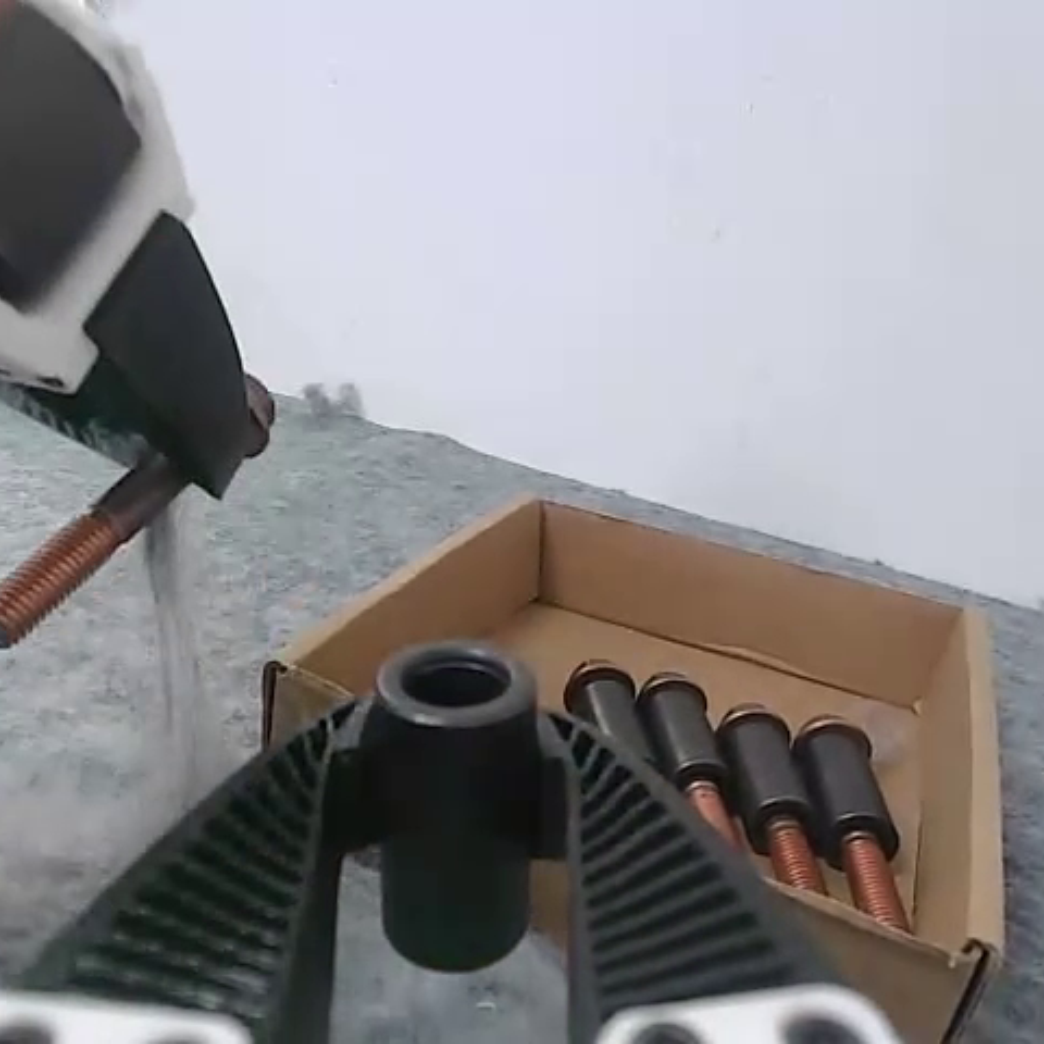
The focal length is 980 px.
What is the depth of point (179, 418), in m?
0.167
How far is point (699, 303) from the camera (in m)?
0.459
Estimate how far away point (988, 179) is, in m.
0.389
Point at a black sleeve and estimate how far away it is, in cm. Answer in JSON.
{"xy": [451, 810], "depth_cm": 11.0}
